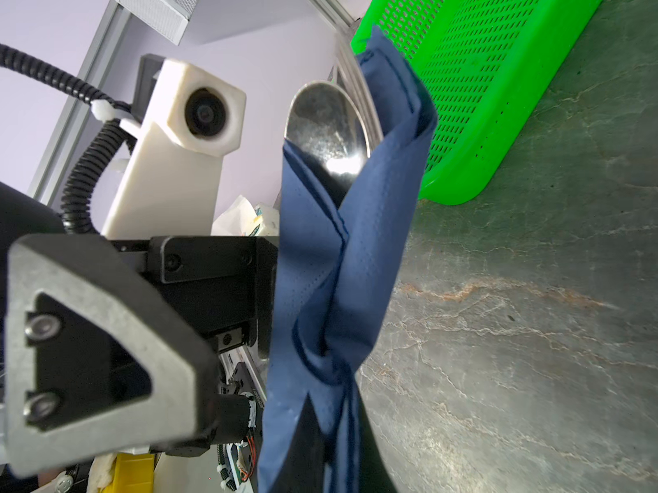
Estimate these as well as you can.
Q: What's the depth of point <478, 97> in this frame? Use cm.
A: around 30.4 centimeters
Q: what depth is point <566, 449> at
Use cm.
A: around 18.2 centimeters
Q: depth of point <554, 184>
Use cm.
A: around 22.9 centimeters
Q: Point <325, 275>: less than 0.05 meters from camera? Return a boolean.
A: false
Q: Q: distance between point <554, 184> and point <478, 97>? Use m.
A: around 0.133 meters
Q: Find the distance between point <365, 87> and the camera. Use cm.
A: around 8.7 centimeters
